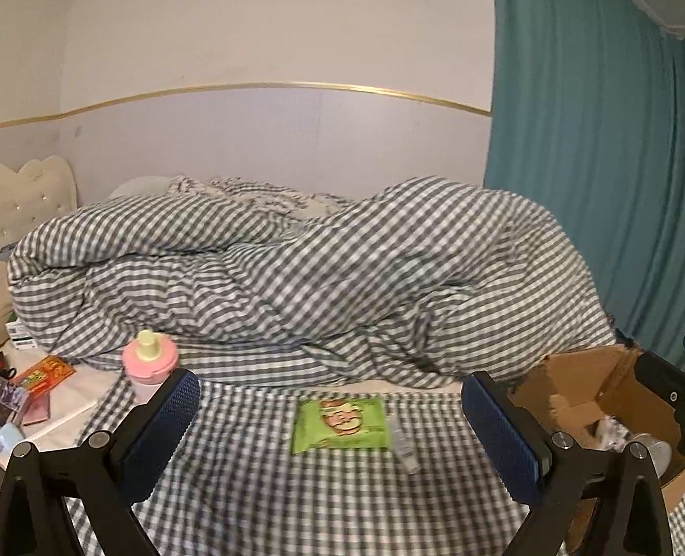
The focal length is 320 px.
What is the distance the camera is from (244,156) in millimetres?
1199

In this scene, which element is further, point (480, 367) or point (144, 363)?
point (480, 367)

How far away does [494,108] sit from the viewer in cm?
116.8

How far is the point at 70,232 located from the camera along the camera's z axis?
1.287 feet

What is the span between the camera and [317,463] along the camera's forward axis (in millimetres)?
394

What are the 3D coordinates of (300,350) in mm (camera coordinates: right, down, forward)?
(-71, 123, 531)

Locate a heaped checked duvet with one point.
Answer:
(315,279)

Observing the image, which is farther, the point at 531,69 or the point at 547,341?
the point at 531,69

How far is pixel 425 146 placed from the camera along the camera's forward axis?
1215 mm

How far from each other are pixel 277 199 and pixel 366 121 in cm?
66.4

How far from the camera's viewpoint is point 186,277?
49.0cm

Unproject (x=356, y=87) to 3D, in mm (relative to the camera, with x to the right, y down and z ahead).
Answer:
(61, -752, 1103)

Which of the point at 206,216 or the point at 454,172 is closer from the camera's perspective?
the point at 206,216

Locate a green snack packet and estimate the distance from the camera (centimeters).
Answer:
[339,425], 42.4 centimeters

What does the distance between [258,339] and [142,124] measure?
123.5cm

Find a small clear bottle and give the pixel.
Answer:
[405,450]

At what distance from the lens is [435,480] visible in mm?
372

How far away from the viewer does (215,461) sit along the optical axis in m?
0.369

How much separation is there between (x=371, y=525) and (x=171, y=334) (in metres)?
0.434

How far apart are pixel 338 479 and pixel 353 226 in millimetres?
354

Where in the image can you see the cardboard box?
[597,392]

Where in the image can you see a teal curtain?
[616,185]

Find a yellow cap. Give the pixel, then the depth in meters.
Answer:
(148,344), 0.362 meters
